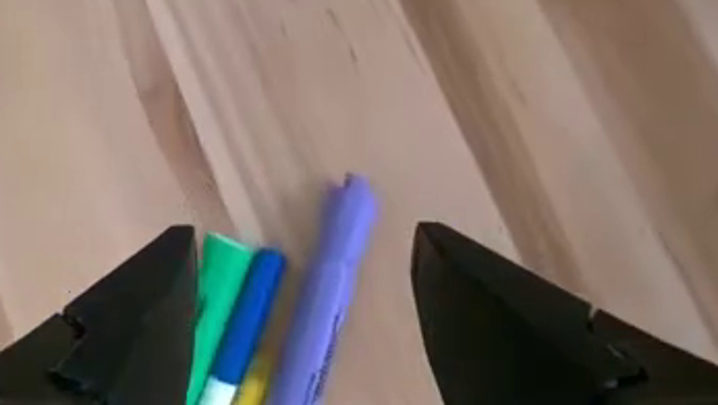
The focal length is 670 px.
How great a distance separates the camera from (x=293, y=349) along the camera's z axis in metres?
0.230

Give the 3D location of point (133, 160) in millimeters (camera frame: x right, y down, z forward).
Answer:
(-85, -15, 245)

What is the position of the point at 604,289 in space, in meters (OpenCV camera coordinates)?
(0.080, 0.028, 0.243)

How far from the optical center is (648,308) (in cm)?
24.3

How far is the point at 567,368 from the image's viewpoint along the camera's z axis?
7.0 centimetres

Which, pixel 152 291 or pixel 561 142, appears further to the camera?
pixel 561 142

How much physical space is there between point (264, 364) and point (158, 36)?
5.03 inches

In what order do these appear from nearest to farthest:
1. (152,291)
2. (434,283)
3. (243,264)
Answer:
1. (152,291)
2. (434,283)
3. (243,264)

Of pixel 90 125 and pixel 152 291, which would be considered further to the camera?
pixel 90 125

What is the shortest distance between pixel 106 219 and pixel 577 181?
169 mm

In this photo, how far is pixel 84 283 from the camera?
0.243 m

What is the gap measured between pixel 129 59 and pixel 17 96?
48 millimetres

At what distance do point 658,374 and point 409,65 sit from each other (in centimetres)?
19.1

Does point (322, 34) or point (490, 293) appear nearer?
point (490, 293)

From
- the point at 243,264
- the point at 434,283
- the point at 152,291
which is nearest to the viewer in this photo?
the point at 152,291

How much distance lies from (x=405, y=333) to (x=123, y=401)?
184 millimetres

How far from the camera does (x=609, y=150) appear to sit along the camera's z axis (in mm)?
245

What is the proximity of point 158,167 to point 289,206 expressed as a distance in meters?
0.052

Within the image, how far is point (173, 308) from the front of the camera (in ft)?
0.273

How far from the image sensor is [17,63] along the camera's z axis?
0.247m

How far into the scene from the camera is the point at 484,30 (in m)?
0.248

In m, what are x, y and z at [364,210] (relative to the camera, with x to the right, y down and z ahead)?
(0.001, 0.002, 0.232)

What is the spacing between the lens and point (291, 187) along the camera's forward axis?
0.245m
